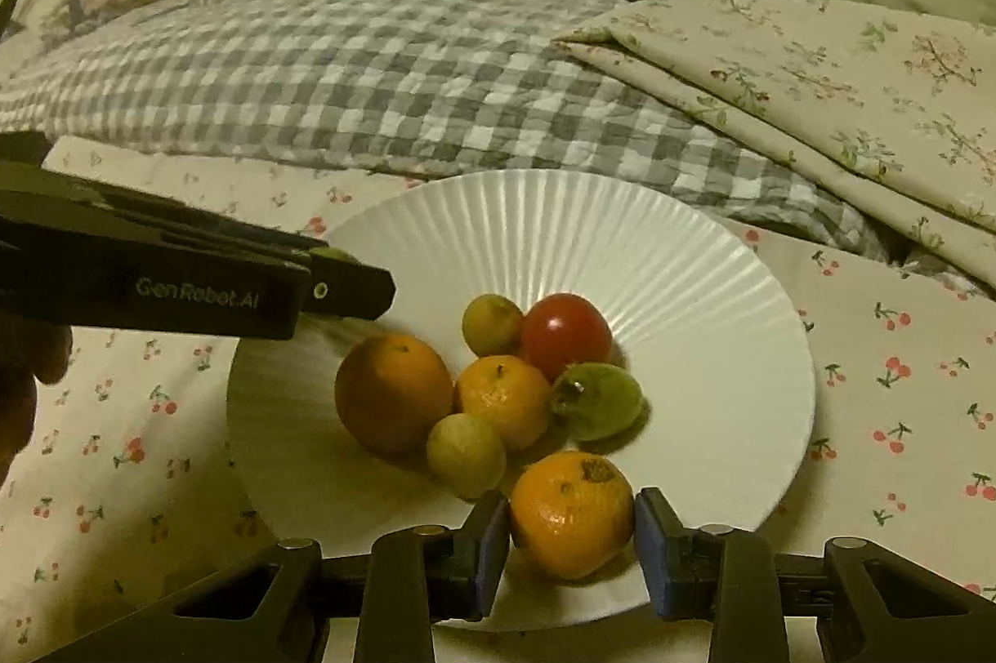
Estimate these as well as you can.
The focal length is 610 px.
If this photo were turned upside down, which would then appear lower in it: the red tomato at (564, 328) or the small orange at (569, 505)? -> The red tomato
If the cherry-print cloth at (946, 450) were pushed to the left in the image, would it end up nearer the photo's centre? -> Yes
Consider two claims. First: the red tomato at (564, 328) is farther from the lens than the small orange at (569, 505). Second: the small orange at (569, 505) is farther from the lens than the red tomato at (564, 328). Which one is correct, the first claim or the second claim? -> The first claim
